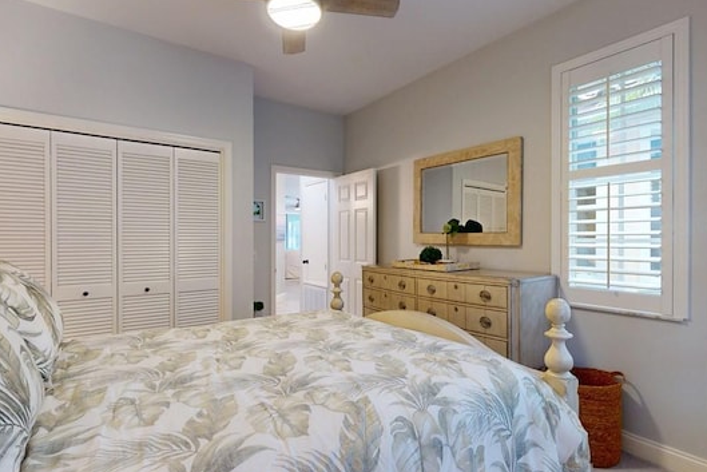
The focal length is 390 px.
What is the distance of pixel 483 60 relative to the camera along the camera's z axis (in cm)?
317

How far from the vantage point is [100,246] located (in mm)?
2920

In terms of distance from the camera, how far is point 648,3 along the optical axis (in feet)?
7.21

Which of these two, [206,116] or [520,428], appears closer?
[520,428]

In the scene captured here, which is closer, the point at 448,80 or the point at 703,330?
the point at 703,330

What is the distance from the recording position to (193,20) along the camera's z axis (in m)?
2.84

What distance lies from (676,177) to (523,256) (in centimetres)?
105

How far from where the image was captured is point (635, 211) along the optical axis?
2219 millimetres

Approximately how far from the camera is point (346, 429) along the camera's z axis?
3.12 ft

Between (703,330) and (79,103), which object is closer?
(703,330)

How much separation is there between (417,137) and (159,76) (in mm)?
2322

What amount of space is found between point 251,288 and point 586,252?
8.95 feet

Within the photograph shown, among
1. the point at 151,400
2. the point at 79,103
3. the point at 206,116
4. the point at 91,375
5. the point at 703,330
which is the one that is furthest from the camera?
the point at 206,116

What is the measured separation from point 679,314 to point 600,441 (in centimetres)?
82

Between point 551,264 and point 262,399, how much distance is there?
2279 millimetres

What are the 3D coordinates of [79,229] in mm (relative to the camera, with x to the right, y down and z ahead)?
(-1968, -47, 2838)

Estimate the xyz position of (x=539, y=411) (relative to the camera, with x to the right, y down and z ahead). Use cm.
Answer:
(61, 58, 125)

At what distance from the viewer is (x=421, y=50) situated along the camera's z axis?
3.22 m

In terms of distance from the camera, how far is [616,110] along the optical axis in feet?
7.59

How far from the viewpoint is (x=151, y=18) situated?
2824mm

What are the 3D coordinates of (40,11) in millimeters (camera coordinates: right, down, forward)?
(-2110, -1517, 2687)

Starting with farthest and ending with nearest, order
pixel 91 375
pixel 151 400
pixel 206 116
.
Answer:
1. pixel 206 116
2. pixel 91 375
3. pixel 151 400

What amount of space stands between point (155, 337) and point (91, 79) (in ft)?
7.18
